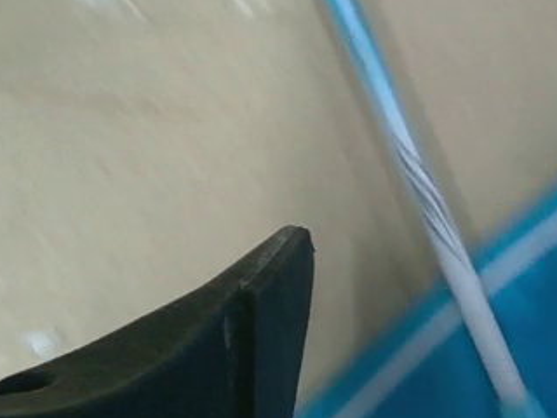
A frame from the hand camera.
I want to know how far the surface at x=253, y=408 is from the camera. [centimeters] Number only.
11
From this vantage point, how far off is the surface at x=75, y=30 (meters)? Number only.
0.18
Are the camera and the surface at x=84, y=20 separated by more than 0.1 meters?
Yep
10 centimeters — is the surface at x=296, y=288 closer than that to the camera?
Nope
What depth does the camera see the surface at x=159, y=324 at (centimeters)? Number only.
10
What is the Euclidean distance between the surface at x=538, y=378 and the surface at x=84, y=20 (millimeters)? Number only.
135
